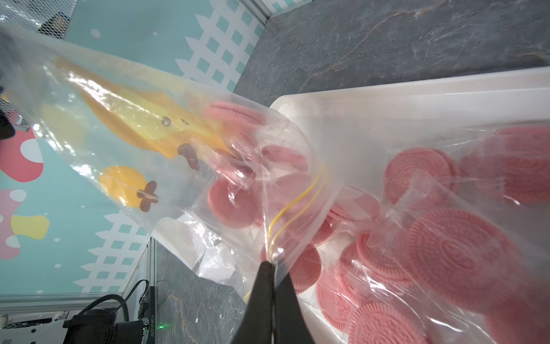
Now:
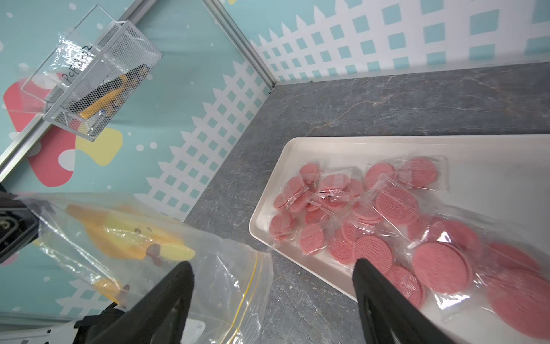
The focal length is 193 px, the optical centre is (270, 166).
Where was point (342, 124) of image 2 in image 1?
[354, 64]
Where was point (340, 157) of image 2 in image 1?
[347, 126]
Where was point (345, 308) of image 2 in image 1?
out of view
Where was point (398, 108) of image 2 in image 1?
[471, 11]
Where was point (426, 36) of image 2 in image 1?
out of view
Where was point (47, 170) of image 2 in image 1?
[14, 164]
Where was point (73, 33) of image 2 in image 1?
out of view
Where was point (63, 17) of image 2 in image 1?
out of view
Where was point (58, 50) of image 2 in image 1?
out of view
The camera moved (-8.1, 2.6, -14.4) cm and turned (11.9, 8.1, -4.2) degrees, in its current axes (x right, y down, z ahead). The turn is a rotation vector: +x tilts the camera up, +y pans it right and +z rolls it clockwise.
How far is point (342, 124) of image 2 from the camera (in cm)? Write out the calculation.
In image 1: (354, 64)
Lens distortion: small, but non-square pixels can throw off triangulation
Depth by eye ~ 42.3 cm
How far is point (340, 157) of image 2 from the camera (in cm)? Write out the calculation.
In image 1: (347, 126)
Lens distortion: small
With the camera's turn undone = (347, 126) rotated by (-11.9, -8.1, 4.2) degrees = (317, 172)
Disparity in x = 317 - 340 = -23 px
Pixels from centre = 317 - 270 = 47 px
Depth = (focal length * move right - pixels from centre * move ahead) / disparity = (193 * (-8.1) - 47 * (-14.4)) / (-23) = (-1563.3 - (-676.8)) / (-23) = -886.5 / (-23) = 38.5 cm
